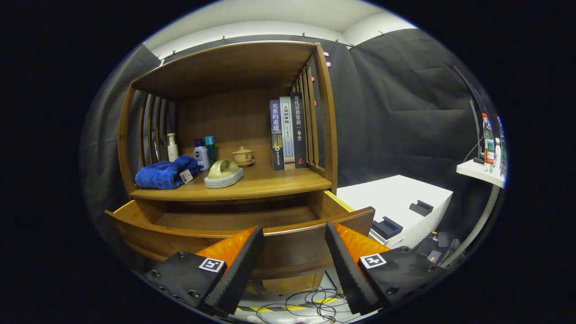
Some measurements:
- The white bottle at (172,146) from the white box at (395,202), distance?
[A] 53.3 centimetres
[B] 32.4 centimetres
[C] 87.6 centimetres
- [C]
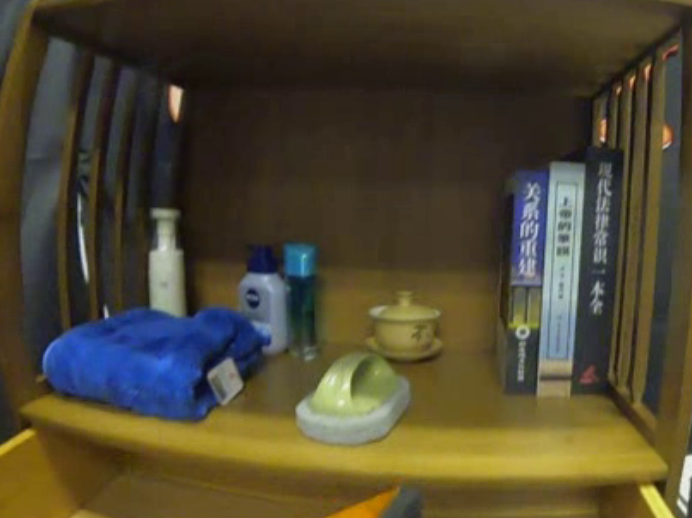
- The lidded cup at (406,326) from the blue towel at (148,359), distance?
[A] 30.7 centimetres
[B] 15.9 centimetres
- [A]
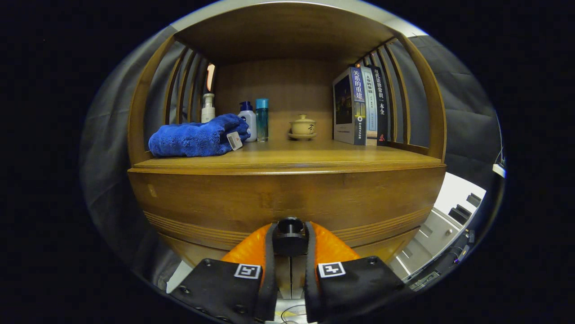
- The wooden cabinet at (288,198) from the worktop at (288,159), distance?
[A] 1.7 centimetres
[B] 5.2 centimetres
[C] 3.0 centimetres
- [B]
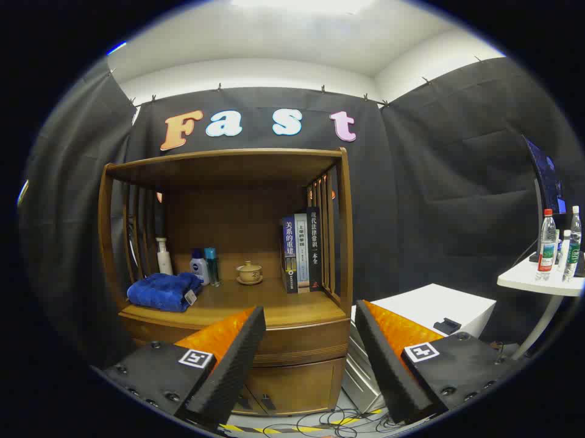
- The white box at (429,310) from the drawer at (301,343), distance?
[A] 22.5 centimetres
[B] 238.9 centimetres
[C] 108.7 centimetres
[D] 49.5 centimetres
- [D]
